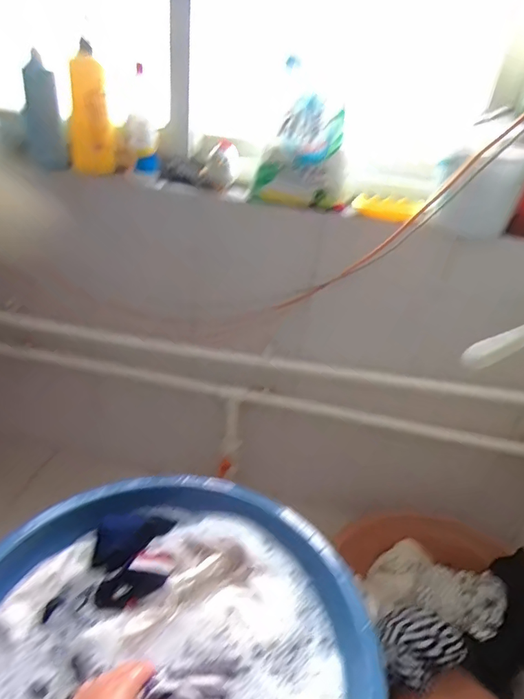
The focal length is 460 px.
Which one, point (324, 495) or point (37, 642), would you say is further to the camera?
point (324, 495)

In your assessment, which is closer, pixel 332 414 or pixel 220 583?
pixel 220 583

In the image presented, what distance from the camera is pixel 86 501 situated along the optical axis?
2.207ft

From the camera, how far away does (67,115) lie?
0.891m

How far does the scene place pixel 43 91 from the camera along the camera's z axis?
0.906m

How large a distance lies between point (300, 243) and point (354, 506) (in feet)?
2.632

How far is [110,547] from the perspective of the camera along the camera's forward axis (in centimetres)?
64.3

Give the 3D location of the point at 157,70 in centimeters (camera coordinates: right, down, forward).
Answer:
(-19.6, -52.0, 85.2)

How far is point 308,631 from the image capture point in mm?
580

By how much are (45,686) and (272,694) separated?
0.253m

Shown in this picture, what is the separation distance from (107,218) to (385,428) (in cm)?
87.7

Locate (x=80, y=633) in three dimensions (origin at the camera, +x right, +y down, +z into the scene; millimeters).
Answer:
(-221, 346, 556)

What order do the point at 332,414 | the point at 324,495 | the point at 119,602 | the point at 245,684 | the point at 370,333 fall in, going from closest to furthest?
the point at 245,684, the point at 119,602, the point at 370,333, the point at 332,414, the point at 324,495

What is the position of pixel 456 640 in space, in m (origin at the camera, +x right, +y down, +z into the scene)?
(0.343, 0.514, 0.807)

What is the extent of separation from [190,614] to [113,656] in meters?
0.097

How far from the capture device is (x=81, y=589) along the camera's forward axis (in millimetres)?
599

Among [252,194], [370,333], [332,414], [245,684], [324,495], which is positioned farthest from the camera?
[324,495]

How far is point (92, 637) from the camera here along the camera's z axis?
0.554 meters

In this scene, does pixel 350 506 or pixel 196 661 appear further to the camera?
pixel 350 506

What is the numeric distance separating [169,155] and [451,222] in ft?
1.832

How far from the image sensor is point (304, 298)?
90.7cm

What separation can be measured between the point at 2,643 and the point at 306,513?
35.40 inches

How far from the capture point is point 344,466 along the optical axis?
1.255m
